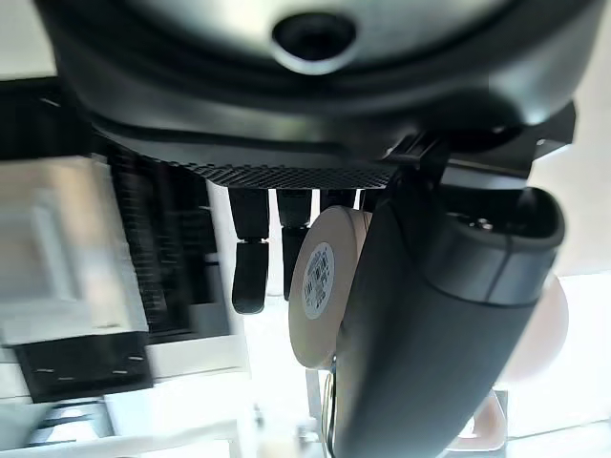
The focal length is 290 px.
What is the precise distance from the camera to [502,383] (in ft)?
0.336

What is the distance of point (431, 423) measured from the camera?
71mm

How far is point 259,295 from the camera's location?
0.159 metres

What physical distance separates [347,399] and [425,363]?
29 mm

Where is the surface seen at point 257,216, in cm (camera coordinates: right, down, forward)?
(-3.3, -1.4, 15.6)

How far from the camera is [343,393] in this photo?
83 mm

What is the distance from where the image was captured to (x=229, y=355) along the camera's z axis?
79.4 cm

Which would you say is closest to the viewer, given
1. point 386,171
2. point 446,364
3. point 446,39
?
point 446,39

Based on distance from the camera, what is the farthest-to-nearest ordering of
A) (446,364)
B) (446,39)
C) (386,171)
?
(386,171)
(446,364)
(446,39)

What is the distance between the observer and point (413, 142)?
5.4 cm

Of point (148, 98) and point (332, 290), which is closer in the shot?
point (148, 98)

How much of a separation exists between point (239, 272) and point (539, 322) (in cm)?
13.6

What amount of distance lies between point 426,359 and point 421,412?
0.018m

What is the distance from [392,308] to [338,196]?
8.9 cm

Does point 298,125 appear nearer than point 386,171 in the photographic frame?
Yes

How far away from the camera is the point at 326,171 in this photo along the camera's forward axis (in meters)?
0.091

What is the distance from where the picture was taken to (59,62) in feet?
0.151

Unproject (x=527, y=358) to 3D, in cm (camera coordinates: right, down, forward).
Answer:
(7.5, 4.2, 10.4)

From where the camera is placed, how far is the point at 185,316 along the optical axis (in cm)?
75.5

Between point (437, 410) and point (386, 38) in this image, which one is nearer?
point (386, 38)

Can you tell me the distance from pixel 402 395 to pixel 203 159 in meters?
0.071

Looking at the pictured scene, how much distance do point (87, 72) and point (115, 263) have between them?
546 mm

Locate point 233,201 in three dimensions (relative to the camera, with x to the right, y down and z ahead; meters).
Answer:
(-0.044, -0.021, 0.150)
